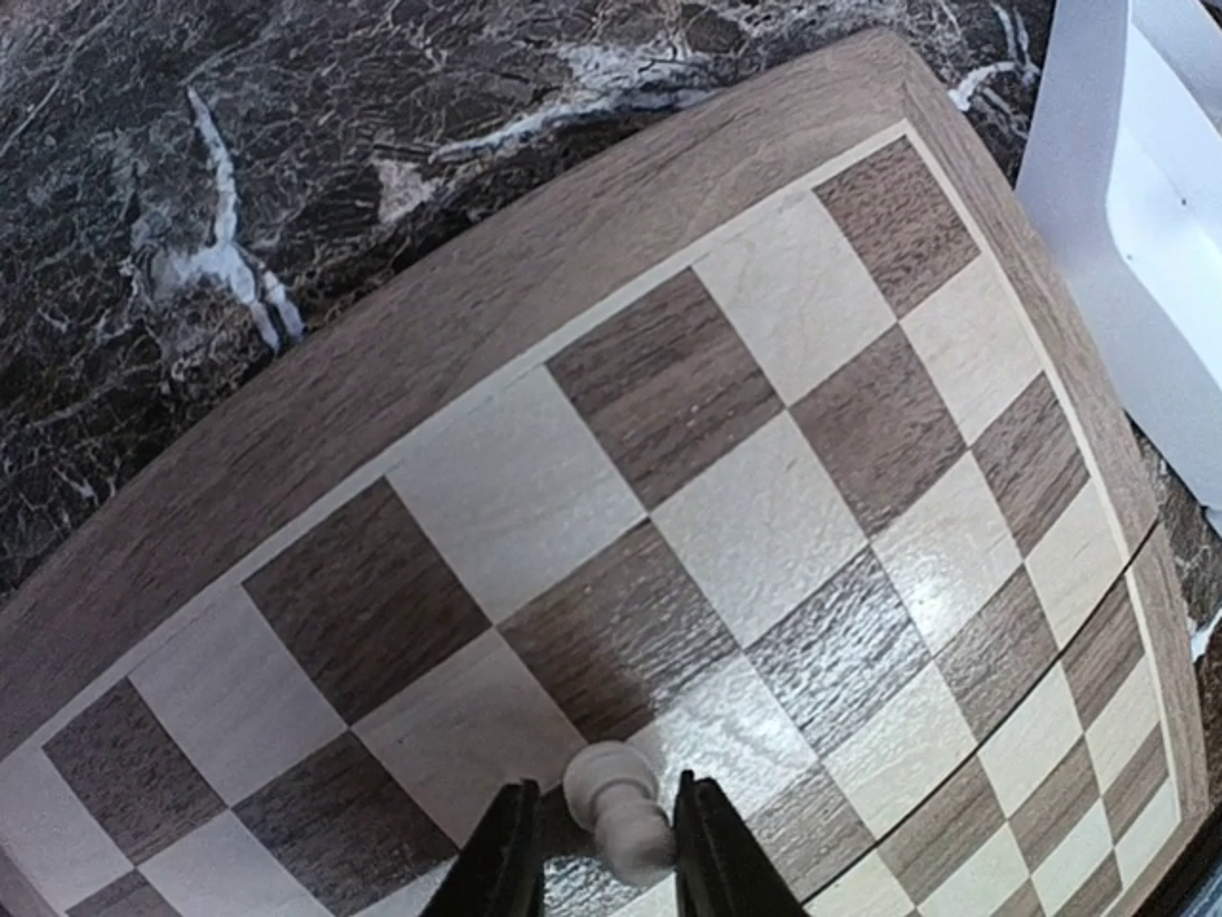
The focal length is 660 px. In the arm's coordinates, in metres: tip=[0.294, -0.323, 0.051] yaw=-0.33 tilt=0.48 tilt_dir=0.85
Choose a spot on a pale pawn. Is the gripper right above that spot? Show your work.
Pale pawn: pixel (615, 812)
Going straight down, the gripper lands at: (610, 808)
Error right in the picture ≈ 0.000 m
Error up in the picture ≈ 0.003 m
Picture right, in the arm's axes = (cos(yaw), sin(yaw)) = (cos(-0.33), sin(-0.33)) = (0.946, -0.324)
Picture up, in the arm's axes = (-sin(yaw), cos(yaw)) = (0.324, 0.946)
Move = error right × picture right + error up × picture up = 0.000 × (0.946, -0.324) + 0.003 × (0.324, 0.946) = (0.001, 0.003) m
Target = tip + move = (0.294, -0.323) + (0.001, 0.003) = (0.295, -0.320) m
Length of the move = √(0.001² + 0.003²) = 0.003 m
Lined up (within 0.02 m)? 0.003 < 0.02, so yes
